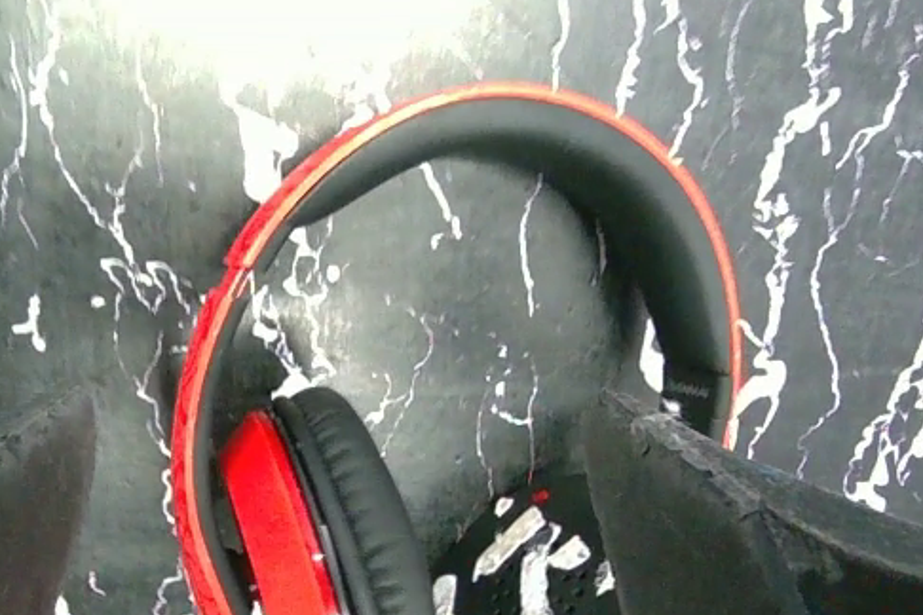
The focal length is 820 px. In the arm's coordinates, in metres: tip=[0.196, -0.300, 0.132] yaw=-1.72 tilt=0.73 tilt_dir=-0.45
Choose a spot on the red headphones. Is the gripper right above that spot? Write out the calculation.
Red headphones: pixel (333, 576)
Where the gripper would land: (249, 299)
Gap right in the image ≈ 0.008 m
Gap up in the image ≈ -0.050 m
Image right, in the arm's axes = (cos(yaw), sin(yaw)) = (cos(-1.72), sin(-1.72)) = (-0.149, -0.989)
Image up, in the arm's axes = (-sin(yaw), cos(yaw)) = (0.989, -0.149)
Move = gap right · image right + gap up · image up = 0.008 · (-0.149, -0.989) + (-0.050) · (0.989, -0.149) = (-0.051, 0.000) m
New position = tip + move = (0.196, -0.300) + (-0.051, 0.000) = (0.145, -0.300) m
Length of the move = √((-0.051)² + 0.000²) = 0.051 m
Lined up (within 0.02 m)? 0.051 ≥ 0.02, so no
